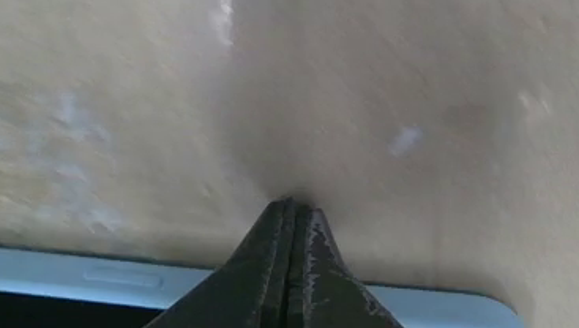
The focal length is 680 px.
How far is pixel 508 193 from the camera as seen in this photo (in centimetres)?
14.2

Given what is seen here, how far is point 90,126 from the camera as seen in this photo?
143 mm

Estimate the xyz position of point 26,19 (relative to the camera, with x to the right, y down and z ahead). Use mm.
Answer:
(-50, -28, 131)

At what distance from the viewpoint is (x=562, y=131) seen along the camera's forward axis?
0.436ft

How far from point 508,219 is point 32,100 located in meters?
0.103

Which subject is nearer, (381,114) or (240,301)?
(240,301)

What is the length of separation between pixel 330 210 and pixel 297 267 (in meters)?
0.043

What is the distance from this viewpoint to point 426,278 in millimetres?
157

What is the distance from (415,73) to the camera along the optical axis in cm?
12.9

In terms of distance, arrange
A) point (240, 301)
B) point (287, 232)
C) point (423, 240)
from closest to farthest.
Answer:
point (240, 301) → point (287, 232) → point (423, 240)

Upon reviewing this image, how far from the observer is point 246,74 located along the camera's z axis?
133 mm

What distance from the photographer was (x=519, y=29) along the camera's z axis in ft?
0.400

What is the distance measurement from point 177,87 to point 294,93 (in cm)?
2.3

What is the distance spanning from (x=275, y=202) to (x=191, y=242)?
0.024 metres

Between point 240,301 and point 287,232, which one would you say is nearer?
point 240,301

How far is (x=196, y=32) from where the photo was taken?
12.9 cm

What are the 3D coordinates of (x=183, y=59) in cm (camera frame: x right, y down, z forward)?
(-2.0, -2.1, 13.2)

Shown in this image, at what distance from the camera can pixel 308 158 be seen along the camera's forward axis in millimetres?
142

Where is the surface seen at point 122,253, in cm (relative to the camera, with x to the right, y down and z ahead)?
(-3.8, 2.0, 16.2)

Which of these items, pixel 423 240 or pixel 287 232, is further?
pixel 423 240

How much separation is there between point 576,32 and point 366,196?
0.054 m

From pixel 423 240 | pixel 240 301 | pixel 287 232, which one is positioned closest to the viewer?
pixel 240 301

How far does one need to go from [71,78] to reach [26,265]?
5.0 cm
